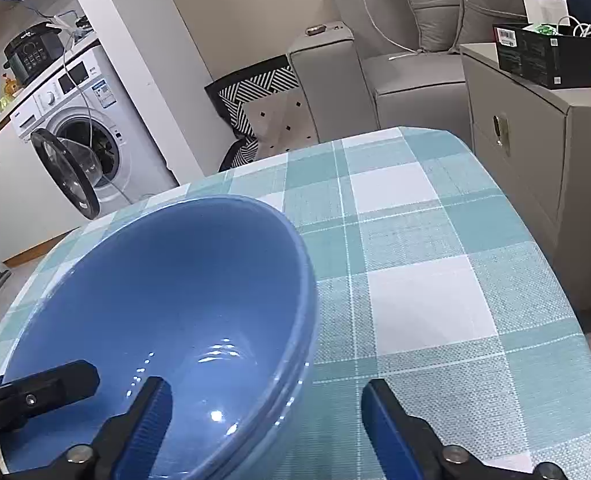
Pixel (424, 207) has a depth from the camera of 29.3 cm.
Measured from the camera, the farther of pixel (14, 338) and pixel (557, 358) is pixel (14, 338).
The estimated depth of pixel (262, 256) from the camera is 17.2 cm.
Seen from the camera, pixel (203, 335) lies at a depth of 20.3 cm.
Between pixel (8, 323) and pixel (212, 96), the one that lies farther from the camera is pixel (212, 96).
